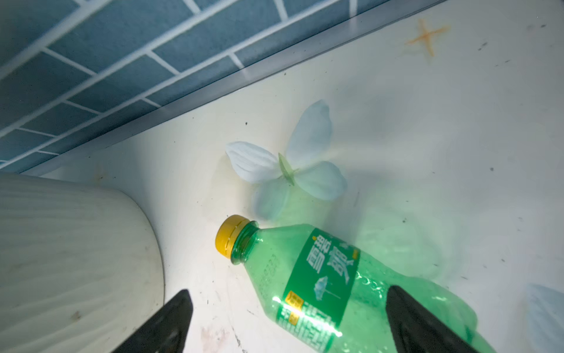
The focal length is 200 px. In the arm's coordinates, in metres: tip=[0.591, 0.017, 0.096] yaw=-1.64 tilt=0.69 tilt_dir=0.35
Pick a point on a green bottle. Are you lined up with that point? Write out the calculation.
Green bottle: at (322, 284)
Where the gripper would land if it went straight down: (290, 291)
Offset right in the image ≈ 0.016 m
Offset up in the image ≈ 0.003 m
Image right, in the arm's axes = (cos(yaw), sin(yaw)) = (cos(-1.64), sin(-1.64)) = (-0.069, -0.998)
Image up, in the arm's axes = (-sin(yaw), cos(yaw)) = (0.998, -0.069)
Move = offset right × image right + offset up × image up = 0.016 × (-0.069, -0.998) + 0.003 × (0.998, -0.069) = (0.002, -0.016) m
Goal = tip + move = (0.591, 0.017) + (0.002, -0.016) = (0.593, 0.001) m
Distance to move = √(0.002² + (-0.016)²) = 0.016 m
Lined up (within 0.02 m)? 0.016 < 0.02, so yes
